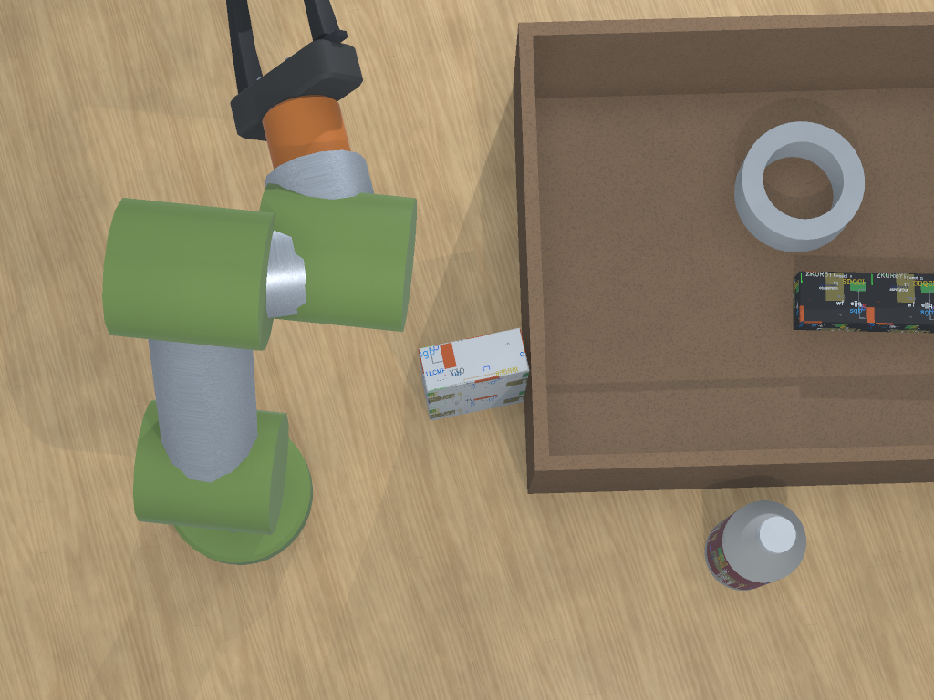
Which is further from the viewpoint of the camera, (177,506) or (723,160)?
(723,160)

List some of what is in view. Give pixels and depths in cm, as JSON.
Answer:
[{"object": "box", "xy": [474, 374], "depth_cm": 150.1}]

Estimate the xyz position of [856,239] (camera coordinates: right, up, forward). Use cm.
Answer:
(37.5, 10.7, 169.2)

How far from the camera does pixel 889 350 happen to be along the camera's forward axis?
5.482 ft

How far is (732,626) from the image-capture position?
1.623 m

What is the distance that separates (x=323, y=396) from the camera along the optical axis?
1663 mm

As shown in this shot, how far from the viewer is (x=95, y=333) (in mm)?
1675

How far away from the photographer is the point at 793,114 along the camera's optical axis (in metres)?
1.716

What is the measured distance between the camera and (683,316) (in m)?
1.677

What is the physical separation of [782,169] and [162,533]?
687 millimetres

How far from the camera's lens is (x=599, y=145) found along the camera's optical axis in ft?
5.609

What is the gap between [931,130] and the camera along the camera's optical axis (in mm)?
1713

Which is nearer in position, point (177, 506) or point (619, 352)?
point (177, 506)

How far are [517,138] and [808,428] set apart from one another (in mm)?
387

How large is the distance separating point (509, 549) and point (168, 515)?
14.06 inches

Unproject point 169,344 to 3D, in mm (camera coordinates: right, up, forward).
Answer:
(-217, 4, 1281)

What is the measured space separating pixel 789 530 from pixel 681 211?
379mm

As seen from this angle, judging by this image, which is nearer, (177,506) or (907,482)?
(177,506)
